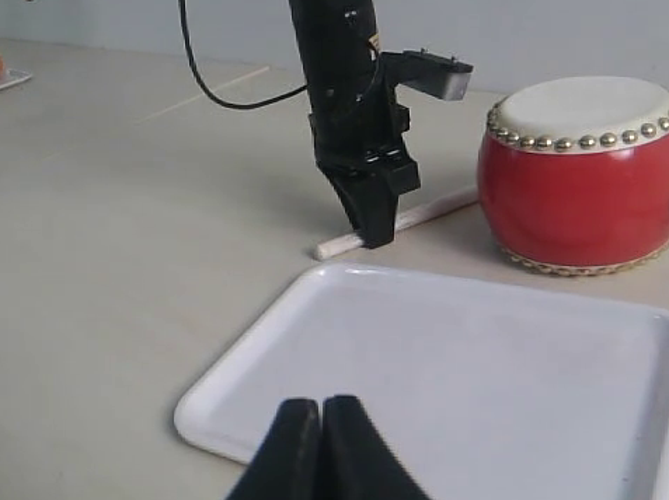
How far are the tips of the gripper jaws from the tray seen at 530,406 in cm? A rough figure will do.
29
How much more must the gripper move forward for its fingers to be level with the drum seen at 586,161 in cm? A rough figure will do.
32
Which way should the end effector shift to line up with the drum seen at 586,161, left or right?
right
